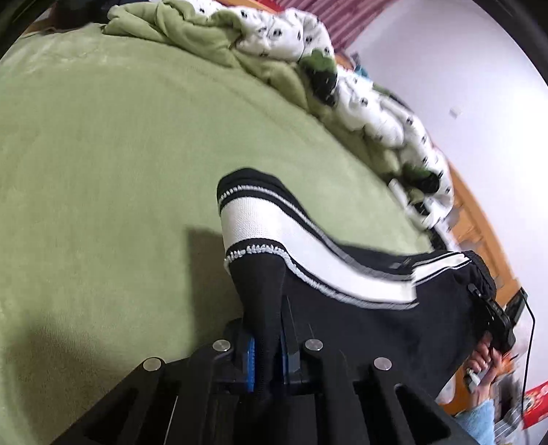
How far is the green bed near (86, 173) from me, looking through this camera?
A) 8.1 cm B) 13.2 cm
B
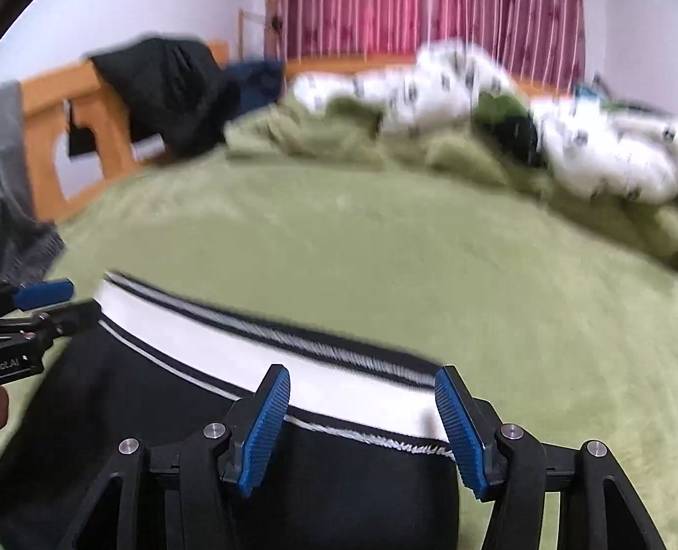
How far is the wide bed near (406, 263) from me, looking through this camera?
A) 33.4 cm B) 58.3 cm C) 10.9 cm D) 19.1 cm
A
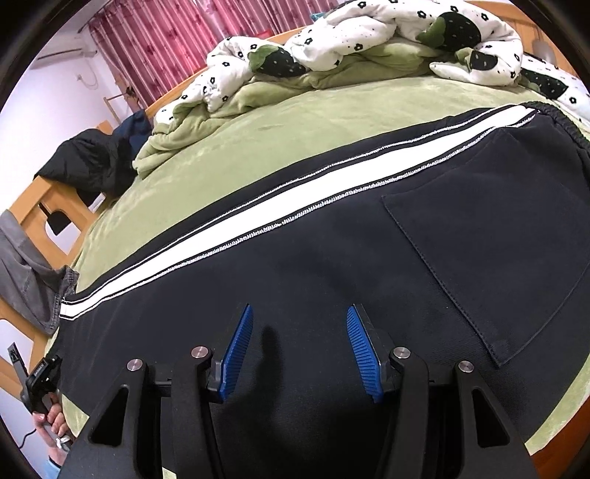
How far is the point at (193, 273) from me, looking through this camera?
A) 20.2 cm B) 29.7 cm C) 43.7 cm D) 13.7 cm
A
